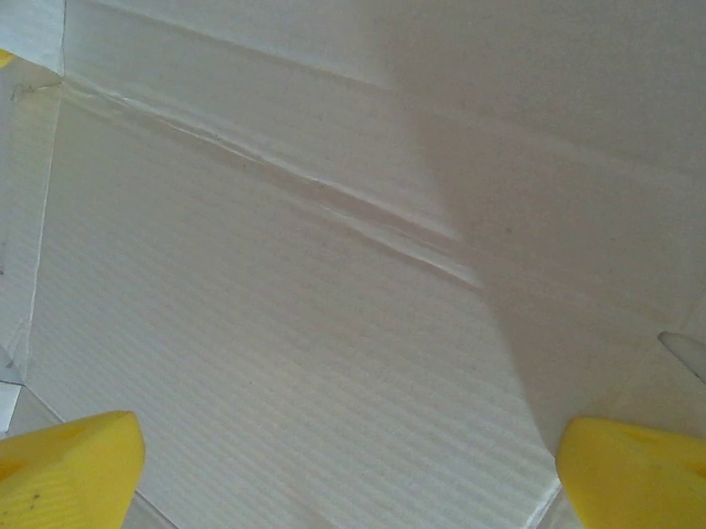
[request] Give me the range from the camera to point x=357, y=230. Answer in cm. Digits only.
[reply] 10.8
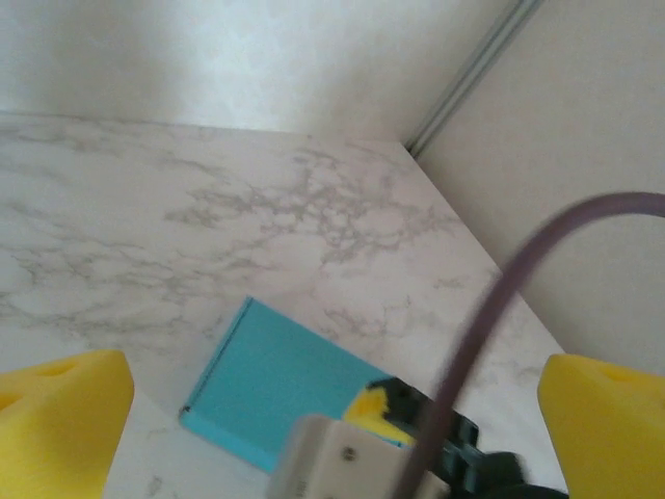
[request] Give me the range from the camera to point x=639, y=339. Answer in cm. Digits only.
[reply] 64.1
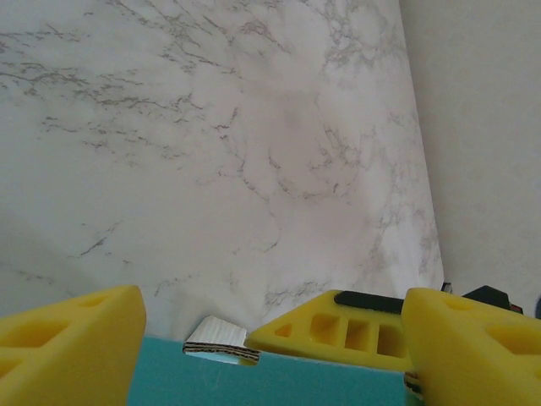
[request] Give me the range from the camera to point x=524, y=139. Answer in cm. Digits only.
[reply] 60.8
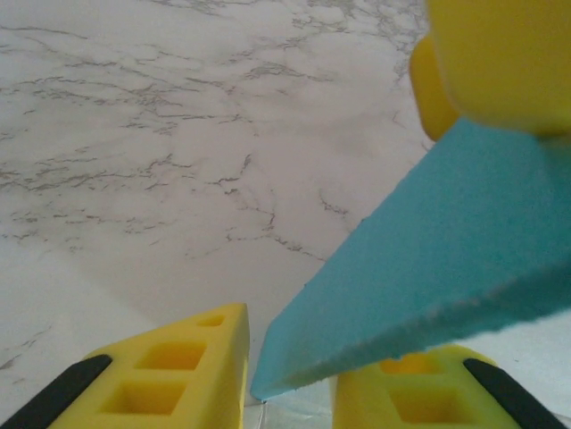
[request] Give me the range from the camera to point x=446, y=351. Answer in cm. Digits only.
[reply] 6.7
